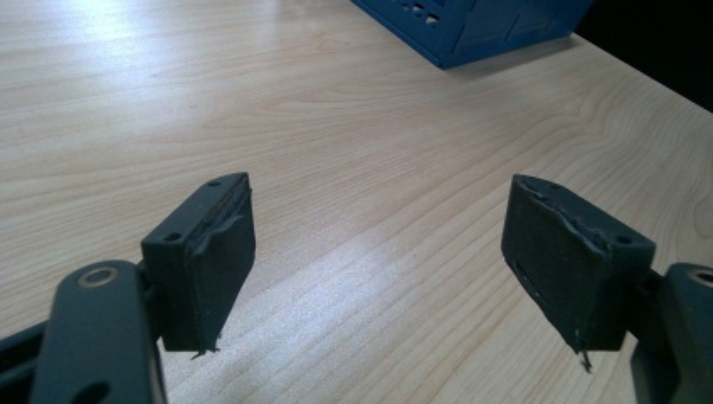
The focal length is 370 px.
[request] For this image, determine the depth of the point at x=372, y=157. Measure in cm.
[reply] About 22.3 cm
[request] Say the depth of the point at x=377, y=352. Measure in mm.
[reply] About 149 mm
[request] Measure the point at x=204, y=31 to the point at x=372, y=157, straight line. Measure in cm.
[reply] About 16.4 cm
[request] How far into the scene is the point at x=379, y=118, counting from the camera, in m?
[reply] About 0.250 m
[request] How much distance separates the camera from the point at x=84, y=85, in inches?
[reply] About 8.2 in
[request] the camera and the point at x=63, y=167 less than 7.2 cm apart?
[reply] No
